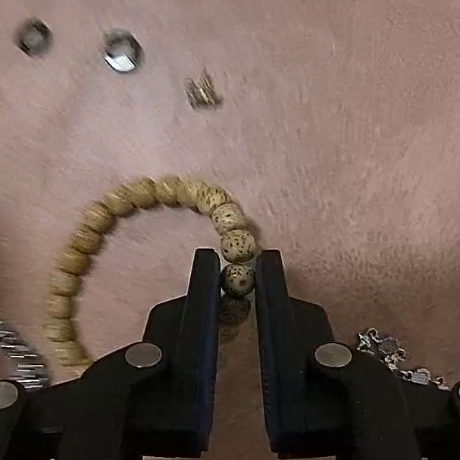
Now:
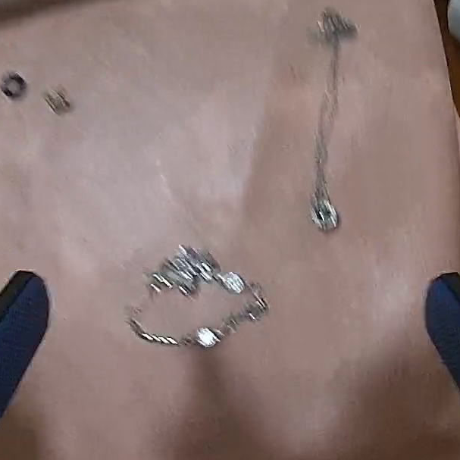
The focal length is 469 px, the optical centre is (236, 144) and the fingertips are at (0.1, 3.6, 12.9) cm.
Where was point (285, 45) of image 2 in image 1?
out of view
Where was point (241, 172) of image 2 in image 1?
[445, 236]
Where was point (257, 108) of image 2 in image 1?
out of view
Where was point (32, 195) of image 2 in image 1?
[142, 223]
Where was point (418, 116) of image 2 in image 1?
out of view
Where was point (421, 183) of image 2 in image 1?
out of view
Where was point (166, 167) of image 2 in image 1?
[350, 212]
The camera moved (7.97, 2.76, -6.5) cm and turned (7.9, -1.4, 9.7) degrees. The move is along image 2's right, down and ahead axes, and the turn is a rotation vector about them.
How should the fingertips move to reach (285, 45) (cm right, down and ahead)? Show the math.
In image 1: out of view, so can't triangulate
Depth: about 22.2 cm
Right of the camera = (x - centre x) * depth / focal length = (285 - 236) * 22.2 / 469 = 2.3 cm
Down from the camera = (y - centre y) * depth / focal length = (45 - 144) * 22.2 / 469 = -4.7 cm
Offset = (right, down, depth) - fingertips = (2.3, -4.7, 22.2) - (0.1, 3.6, 12.9) = (2.2, -8.3, 9.3) cm
Between the fingers? no
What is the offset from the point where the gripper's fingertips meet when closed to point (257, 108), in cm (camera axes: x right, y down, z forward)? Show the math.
In image 1: out of view, so can't triangulate
Depth: about 21.3 cm
Right of the camera = (x - centre x) * depth / focal length = (257 - 236) * 21.3 / 469 = 1.0 cm
Down from the camera = (y - centre y) * depth / focal length = (108 - 144) * 21.3 / 469 = -1.6 cm
Offset = (right, down, depth) - fingertips = (1.0, -1.6, 21.3) - (0.1, 3.6, 12.9) = (0.9, -5.2, 8.4) cm
Between the fingers? no
